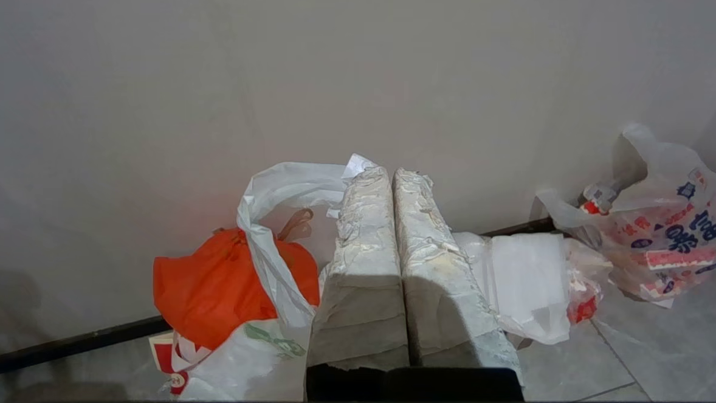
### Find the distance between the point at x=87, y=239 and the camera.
0.636 m

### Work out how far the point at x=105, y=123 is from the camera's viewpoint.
0.517 m

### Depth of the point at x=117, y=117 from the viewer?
0.516 m

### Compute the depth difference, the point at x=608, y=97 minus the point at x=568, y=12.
0.142 m

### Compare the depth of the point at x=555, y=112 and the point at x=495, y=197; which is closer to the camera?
The point at x=555, y=112

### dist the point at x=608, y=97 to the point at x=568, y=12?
0.226 m

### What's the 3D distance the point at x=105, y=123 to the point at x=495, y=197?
0.716 m

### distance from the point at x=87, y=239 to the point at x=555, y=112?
0.840 m

